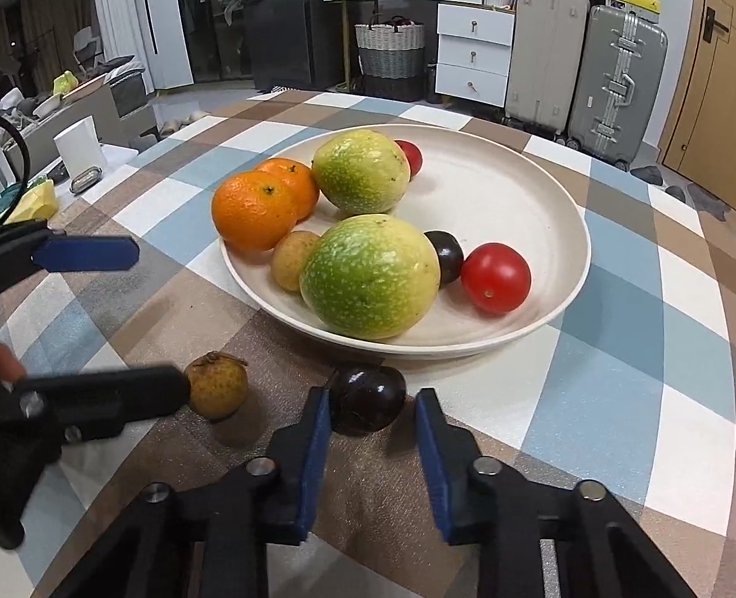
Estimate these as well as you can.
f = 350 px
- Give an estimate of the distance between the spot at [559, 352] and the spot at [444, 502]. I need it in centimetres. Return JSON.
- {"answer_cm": 10.4}
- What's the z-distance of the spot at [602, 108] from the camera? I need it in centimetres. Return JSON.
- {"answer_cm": 105.8}
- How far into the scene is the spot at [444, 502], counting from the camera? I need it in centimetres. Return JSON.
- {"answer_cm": 6.9}
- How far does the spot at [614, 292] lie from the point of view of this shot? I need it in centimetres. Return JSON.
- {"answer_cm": 16.6}
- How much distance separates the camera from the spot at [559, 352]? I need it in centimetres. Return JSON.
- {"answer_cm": 14.3}
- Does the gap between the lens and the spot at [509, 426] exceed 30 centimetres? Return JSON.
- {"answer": false}
